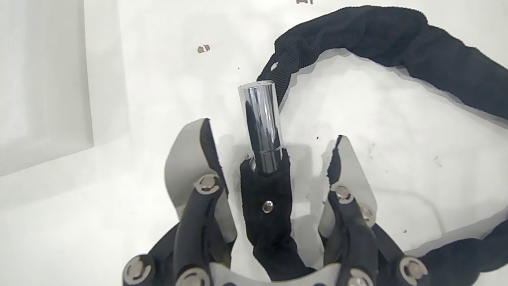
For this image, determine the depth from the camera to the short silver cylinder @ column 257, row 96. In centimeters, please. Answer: Close to 10.7 cm.
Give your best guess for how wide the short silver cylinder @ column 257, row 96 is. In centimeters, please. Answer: Best guess: 1.7 cm.
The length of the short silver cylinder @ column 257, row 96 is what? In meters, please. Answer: Maybe 0.047 m.
